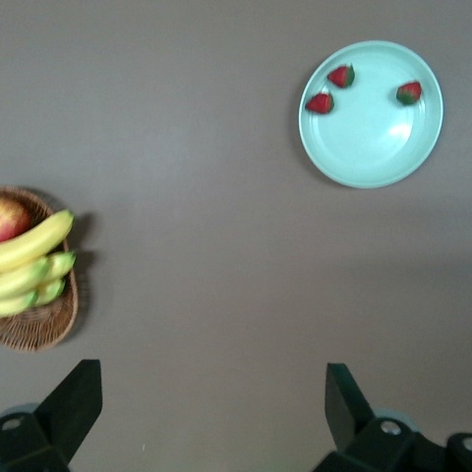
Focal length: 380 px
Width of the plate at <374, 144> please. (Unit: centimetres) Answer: It measures about 20.0 cm.
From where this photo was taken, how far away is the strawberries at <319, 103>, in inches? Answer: The depth is 21.2 in.
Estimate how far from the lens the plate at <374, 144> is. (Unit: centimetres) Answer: Depth: 56.0 cm.
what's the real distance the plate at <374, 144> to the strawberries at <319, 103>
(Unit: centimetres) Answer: Roughly 10.3 cm in a straight line.
